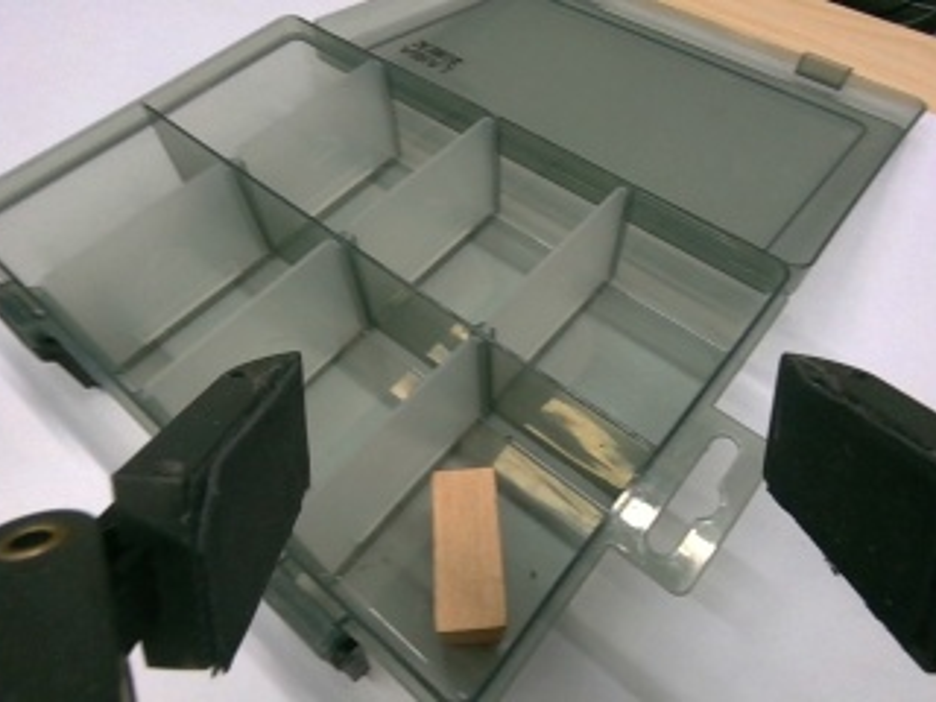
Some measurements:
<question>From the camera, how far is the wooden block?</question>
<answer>roughly 13.1 centimetres</answer>
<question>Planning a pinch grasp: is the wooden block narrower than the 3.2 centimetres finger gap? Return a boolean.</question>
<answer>true</answer>
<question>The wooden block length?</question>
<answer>roughly 3.7 centimetres</answer>
